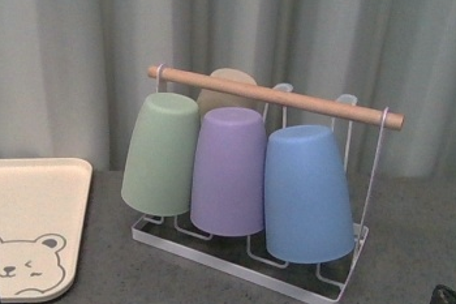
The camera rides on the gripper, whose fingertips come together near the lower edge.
* **jaw tips to the green cup near (166, 133) forward along the approach axis:** 0.37 m
